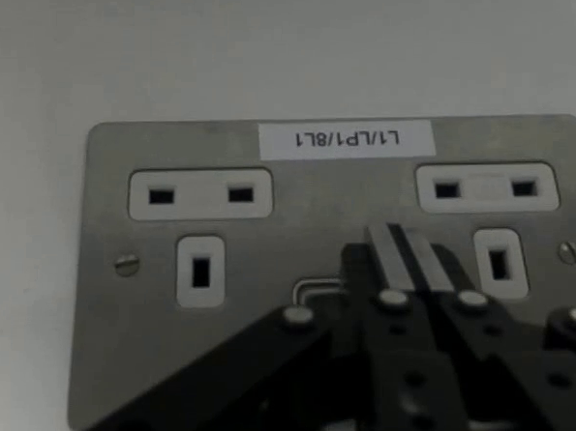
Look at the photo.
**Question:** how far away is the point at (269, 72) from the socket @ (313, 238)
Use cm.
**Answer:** That's roughly 5.4 centimetres.

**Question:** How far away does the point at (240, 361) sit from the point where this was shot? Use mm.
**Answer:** Looks like 107 millimetres.

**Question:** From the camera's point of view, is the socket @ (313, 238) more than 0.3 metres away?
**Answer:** nope

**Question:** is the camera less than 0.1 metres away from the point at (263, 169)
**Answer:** nope

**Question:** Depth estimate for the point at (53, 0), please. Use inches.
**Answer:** 8.1 inches.

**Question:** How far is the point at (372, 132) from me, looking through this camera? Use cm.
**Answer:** Maybe 19.5 centimetres.

